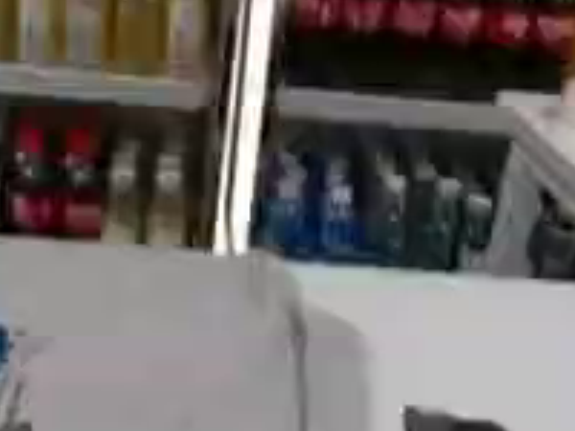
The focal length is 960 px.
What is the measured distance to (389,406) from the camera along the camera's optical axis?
20.94 inches

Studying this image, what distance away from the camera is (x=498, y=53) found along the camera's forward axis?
4.706 ft

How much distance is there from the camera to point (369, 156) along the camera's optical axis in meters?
1.581

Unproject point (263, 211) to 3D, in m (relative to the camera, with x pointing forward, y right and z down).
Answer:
(1.451, -0.041, -0.005)

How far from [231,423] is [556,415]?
19.0 centimetres

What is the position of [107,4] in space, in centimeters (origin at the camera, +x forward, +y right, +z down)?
(135.0, -26.0, -30.1)

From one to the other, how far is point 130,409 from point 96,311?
0.108 m

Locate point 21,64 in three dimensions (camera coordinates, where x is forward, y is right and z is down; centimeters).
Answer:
(135.1, -38.6, -21.7)

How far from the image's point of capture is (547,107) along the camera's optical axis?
1.221m

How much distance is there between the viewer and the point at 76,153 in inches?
56.10

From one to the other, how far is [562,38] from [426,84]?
20.3 centimetres

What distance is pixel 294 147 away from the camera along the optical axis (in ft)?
5.359

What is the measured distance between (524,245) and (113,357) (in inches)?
35.15

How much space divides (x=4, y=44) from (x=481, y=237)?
0.776 metres

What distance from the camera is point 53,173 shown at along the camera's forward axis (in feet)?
4.665

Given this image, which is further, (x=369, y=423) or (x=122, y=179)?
(x=122, y=179)

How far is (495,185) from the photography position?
1.564 meters

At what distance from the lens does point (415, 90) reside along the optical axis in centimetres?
143.7

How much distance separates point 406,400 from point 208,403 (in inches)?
4.50
